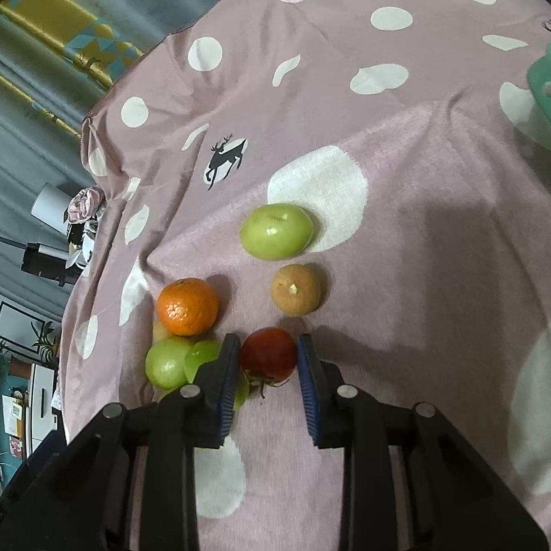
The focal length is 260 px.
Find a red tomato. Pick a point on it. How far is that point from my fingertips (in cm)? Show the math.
Where the fingertips would meet: pixel (272, 348), depth ≈ 12.9 cm
Red tomato: pixel (268, 355), depth ≈ 11.5 cm
Ahead = object depth - fingertip depth = 11.5 - 12.9 = -1.4 cm
Right of the fingertips ≈ -0.2 cm
Down from the fingertips ≈ -0.1 cm
Straight-line distance = √(ahead² + right² + down²) = √((-1.4)² + (-0.2)² + (-0.1)²) = 1.4 cm
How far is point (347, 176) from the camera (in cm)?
14.5
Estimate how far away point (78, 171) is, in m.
0.827
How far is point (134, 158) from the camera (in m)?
0.462
